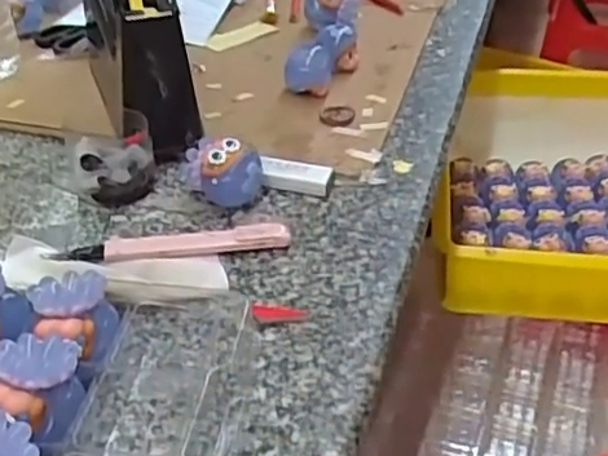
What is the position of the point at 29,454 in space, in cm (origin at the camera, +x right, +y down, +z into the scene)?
(-10.9, 9.0, 30.6)

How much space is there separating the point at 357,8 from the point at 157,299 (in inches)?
17.15

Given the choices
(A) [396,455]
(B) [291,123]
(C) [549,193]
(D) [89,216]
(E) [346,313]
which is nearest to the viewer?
(E) [346,313]

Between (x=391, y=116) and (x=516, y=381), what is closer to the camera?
(x=391, y=116)

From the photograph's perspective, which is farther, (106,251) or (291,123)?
(291,123)

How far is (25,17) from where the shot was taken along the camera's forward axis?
29.20 inches

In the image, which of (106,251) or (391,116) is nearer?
(106,251)

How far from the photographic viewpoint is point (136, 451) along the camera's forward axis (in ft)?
1.190

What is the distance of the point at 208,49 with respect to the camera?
2.342ft

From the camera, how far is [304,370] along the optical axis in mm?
401

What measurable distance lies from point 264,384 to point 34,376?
11.5 cm

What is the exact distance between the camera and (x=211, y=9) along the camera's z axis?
774mm

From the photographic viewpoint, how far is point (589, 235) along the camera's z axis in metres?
0.823

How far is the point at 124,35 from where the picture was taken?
0.517 meters

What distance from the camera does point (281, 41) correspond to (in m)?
0.731

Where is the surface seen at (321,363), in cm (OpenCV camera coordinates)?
(0.9, 7.1, 40.4)

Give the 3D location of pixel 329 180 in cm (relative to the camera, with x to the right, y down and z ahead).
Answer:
(1.7, -3.3, 52.6)

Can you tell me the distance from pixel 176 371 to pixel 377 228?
168 millimetres

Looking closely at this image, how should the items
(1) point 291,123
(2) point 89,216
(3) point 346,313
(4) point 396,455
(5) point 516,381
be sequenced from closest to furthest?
1. (3) point 346,313
2. (2) point 89,216
3. (1) point 291,123
4. (4) point 396,455
5. (5) point 516,381

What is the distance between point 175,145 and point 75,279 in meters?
0.186

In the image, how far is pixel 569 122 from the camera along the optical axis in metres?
1.001

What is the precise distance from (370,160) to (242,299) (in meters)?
0.169

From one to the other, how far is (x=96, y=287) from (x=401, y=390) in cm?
45.3
